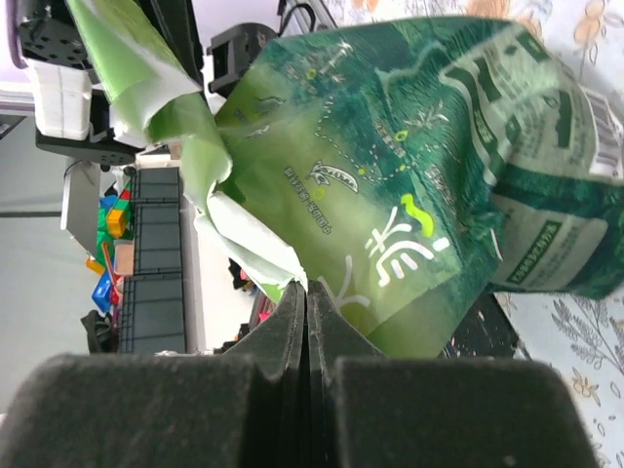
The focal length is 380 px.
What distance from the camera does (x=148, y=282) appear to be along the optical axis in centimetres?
246.3

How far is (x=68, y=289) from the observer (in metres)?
2.633

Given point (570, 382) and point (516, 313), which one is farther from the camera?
point (516, 313)

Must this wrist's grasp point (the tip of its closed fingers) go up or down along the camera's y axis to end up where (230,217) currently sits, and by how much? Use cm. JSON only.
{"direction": "up", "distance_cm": 2.7}

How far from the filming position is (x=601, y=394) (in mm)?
191

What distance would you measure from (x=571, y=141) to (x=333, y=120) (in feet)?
0.332

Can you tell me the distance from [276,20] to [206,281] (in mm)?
2120

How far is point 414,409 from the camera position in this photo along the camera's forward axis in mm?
31

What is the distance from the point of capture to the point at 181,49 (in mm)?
220

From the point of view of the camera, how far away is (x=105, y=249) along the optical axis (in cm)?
263.2

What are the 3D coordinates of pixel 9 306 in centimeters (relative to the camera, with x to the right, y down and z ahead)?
(-197.1, 44.4, 246.1)

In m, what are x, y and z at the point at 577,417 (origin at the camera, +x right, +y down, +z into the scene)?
(0.022, 0.015, 0.032)

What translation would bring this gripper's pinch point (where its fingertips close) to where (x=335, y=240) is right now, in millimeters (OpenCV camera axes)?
(11, -18, 10)

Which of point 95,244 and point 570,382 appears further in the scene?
point 95,244

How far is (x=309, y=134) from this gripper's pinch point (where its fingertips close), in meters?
0.077

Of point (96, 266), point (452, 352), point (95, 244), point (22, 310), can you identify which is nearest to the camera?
point (452, 352)

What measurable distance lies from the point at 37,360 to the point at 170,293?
34.83 inches

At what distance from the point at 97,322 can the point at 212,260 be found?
2.688 feet

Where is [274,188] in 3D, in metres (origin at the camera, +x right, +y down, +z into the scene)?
(-0.018, -0.023, 0.179)

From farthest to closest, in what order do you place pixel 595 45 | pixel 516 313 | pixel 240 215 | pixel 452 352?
pixel 452 352 → pixel 516 313 → pixel 595 45 → pixel 240 215

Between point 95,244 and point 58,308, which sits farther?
point 58,308

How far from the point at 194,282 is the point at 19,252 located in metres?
1.288

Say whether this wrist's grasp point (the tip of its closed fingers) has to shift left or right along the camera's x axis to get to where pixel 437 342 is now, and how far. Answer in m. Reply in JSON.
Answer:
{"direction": "right", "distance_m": 0.046}

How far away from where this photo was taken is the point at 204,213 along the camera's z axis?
162mm

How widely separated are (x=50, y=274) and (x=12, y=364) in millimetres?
624

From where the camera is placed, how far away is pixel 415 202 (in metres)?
0.148

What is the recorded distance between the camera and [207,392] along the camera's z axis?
1.26 inches
